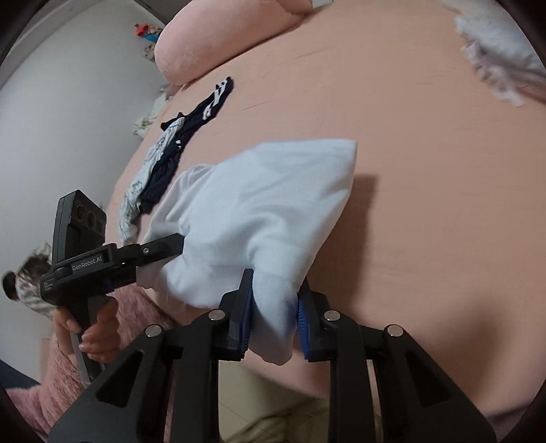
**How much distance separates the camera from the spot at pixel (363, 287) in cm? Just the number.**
13.7

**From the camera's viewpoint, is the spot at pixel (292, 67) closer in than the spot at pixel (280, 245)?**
No

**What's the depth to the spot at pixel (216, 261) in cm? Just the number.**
12.2

